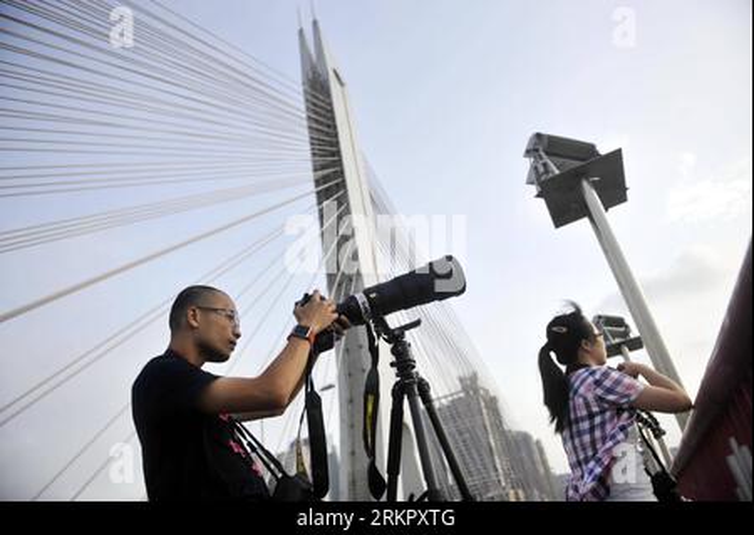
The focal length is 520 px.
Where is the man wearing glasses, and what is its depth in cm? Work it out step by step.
Location: (210, 398)
Edges: (158, 498), (314, 292)
Apparent size = √((314 - 158)² + (498 - 292)²) = 258 px
Actual size ≈ 65.3 cm
Depth = focal length × actual size / apparent size = 520 × 65.3 / 258 = 131.6 cm
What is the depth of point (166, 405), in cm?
128.8
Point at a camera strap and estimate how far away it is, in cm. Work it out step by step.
Location: (372, 416)
Edges: (367, 322), (376, 498)
Apparent size = √((376 - 367)² + (498 - 322)²) = 176 px
Actual size ≈ 56.4 cm
Depth = focal length × actual size / apparent size = 520 × 56.4 / 176 = 166.6 cm
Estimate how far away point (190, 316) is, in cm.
158.2
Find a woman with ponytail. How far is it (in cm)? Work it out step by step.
Location: (600, 410)
Edges: (570, 302), (627, 500)
Apparent size = √((627 - 570)² + (500 - 302)²) = 206 px
Actual size ≈ 65.5 cm
Depth = focal length × actual size / apparent size = 520 × 65.5 / 206 = 165.3 cm
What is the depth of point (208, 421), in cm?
137.2
